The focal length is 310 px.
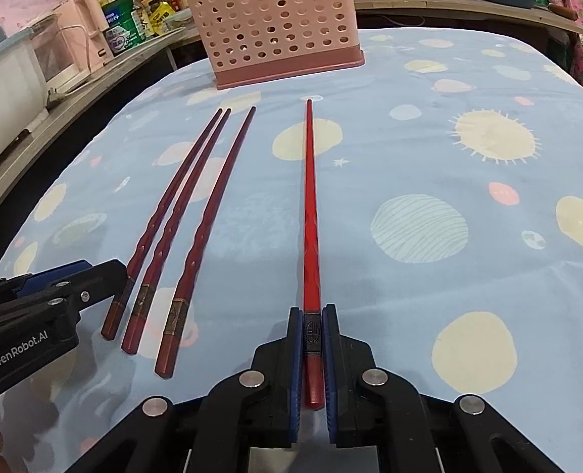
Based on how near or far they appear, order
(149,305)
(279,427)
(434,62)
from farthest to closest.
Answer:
(434,62) → (149,305) → (279,427)

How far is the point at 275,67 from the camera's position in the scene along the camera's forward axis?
1.063ft

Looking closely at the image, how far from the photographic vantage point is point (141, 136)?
1.052 ft

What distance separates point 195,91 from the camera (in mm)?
375

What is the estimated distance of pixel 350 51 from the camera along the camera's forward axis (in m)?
0.302

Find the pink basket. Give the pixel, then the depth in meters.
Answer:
(276, 34), 0.292 meters

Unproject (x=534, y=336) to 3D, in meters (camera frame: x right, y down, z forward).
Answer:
(0.097, 0.040, 0.093)

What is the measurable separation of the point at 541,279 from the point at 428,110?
0.160 m

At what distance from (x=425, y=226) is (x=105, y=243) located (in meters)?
0.215

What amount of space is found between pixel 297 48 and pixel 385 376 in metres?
0.340

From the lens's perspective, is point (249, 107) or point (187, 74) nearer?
point (249, 107)

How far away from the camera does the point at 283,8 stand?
268 mm

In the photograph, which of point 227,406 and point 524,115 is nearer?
point 227,406

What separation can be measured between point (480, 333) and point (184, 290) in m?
0.139

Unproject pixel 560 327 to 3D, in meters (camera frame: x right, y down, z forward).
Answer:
(0.111, 0.038, 0.090)

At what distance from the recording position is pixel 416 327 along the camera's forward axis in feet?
0.373

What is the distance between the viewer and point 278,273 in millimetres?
150

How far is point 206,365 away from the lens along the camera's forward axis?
0.414 feet
